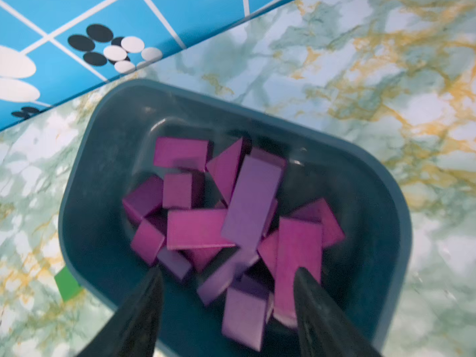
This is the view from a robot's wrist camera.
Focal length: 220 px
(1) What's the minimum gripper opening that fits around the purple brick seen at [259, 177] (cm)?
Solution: 2.8
